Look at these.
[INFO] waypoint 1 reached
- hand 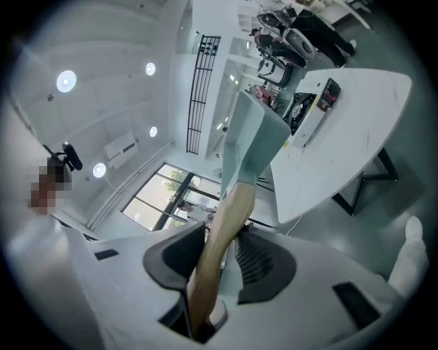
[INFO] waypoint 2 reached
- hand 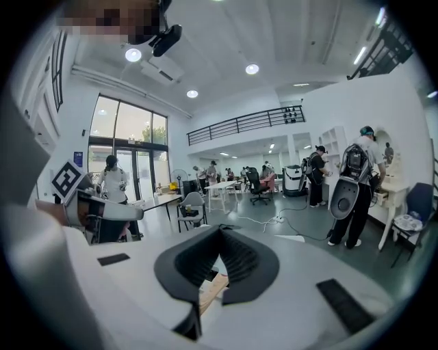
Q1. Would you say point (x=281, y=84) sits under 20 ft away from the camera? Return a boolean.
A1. True

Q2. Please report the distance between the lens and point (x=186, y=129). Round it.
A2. 18 ft

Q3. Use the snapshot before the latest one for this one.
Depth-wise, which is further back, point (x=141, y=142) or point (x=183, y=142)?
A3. Point (x=183, y=142)

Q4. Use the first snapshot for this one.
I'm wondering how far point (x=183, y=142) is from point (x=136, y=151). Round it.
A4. 9 ft

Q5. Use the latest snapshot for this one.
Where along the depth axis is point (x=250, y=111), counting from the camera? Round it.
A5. 14 ft

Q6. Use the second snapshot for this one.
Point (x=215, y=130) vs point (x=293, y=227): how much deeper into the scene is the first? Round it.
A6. 11 ft

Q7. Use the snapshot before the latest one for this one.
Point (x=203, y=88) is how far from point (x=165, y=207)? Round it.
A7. 18 ft

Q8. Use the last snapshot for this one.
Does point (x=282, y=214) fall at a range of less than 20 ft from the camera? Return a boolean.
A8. True

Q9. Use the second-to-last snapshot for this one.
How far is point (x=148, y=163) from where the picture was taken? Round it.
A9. 15 ft

